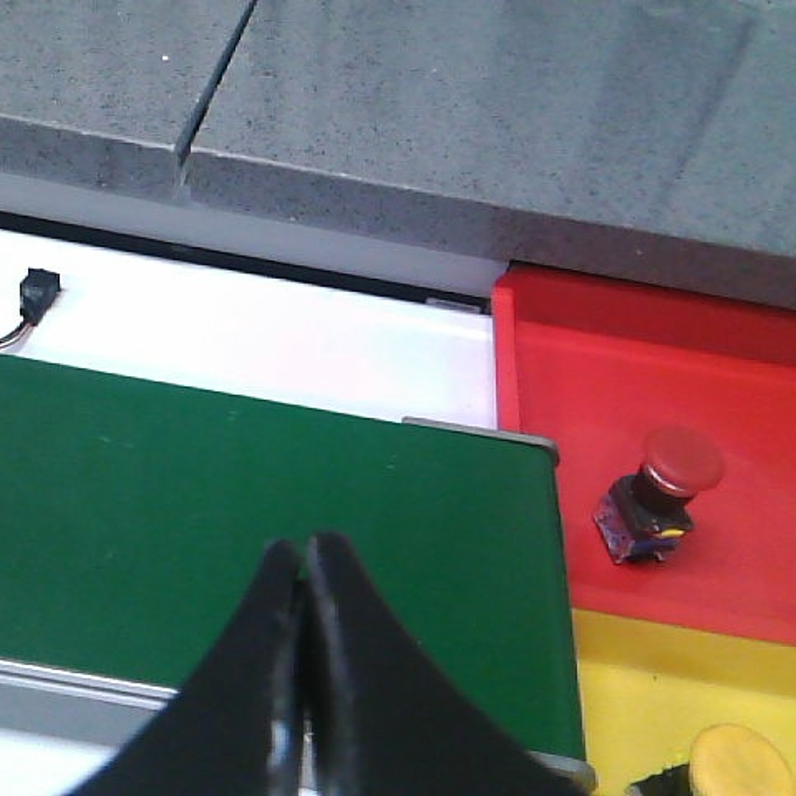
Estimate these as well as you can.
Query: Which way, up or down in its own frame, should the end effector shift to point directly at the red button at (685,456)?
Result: down
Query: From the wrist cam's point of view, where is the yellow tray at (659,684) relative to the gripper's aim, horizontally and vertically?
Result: 169 millimetres to the right / 205 millimetres down
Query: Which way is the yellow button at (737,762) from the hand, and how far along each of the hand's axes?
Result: 155 millimetres to the right / 163 millimetres down / 133 millimetres forward
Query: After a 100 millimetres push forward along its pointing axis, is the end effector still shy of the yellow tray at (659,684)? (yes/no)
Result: yes
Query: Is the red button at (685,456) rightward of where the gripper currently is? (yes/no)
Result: yes
